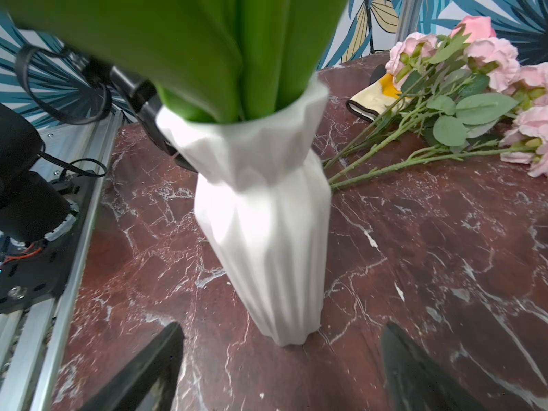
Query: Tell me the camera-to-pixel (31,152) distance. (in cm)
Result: 24.7cm
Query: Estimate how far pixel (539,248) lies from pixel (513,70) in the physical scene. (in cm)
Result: 21.4cm
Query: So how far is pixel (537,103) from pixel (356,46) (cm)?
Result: 42.9cm
